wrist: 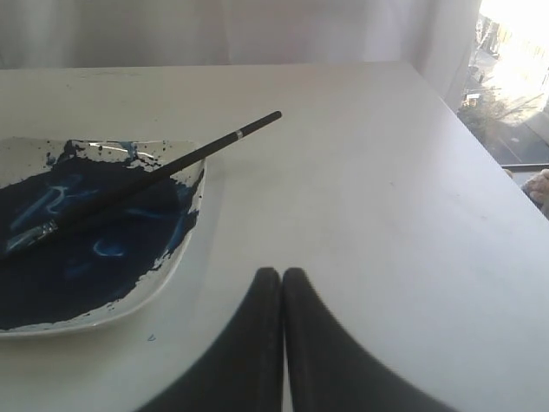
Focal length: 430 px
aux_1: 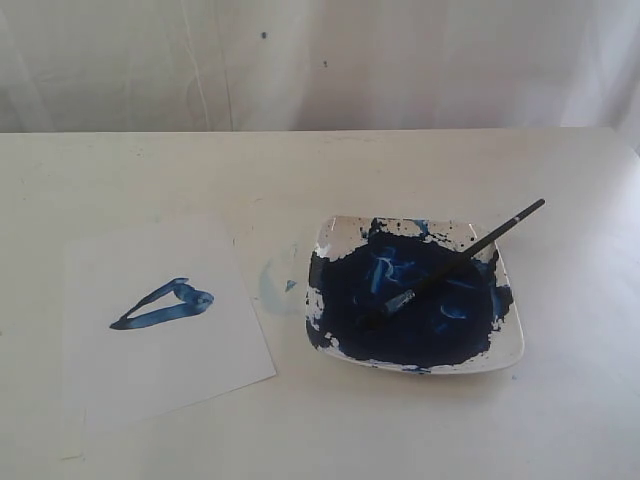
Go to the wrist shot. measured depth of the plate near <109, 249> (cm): 35.2
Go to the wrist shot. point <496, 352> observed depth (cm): 28.4
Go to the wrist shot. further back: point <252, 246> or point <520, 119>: point <520, 119>
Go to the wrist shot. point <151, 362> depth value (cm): 28.0
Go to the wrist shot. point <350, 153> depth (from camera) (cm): 47.9
